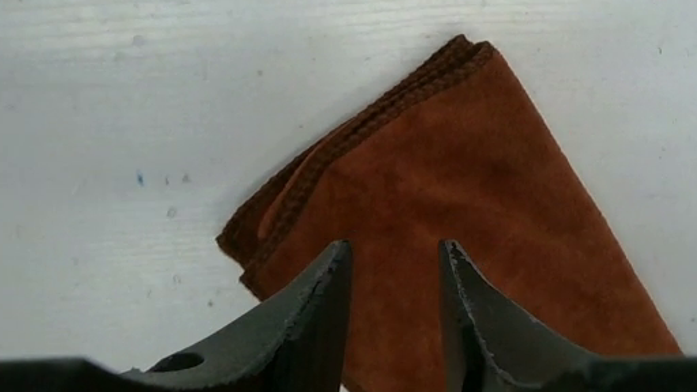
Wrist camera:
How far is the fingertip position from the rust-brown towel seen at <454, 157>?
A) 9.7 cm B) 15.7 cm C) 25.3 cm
A

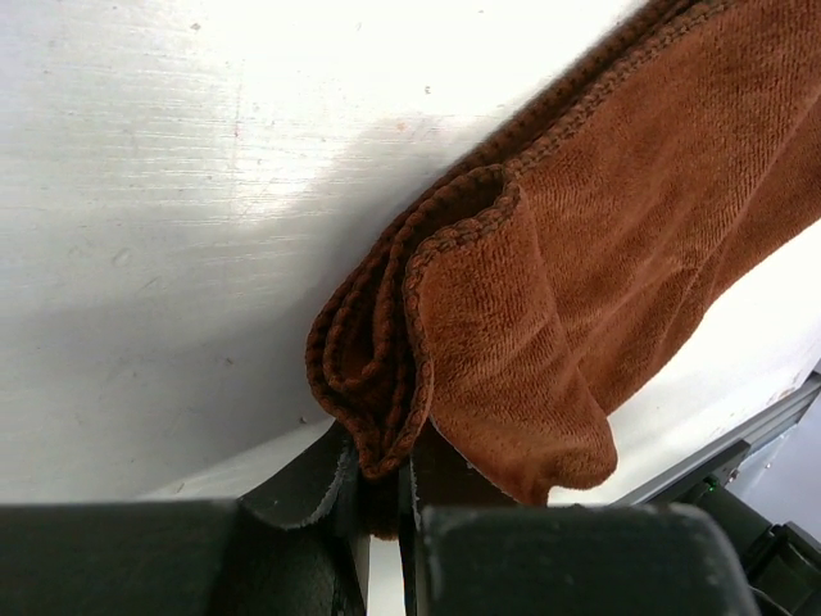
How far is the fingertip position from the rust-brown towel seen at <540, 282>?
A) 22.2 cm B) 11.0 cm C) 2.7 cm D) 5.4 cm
D

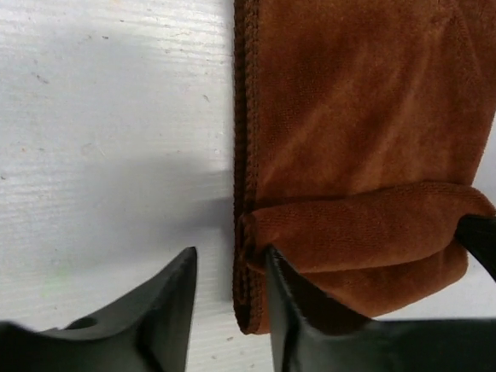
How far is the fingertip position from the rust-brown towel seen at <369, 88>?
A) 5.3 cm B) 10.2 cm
B

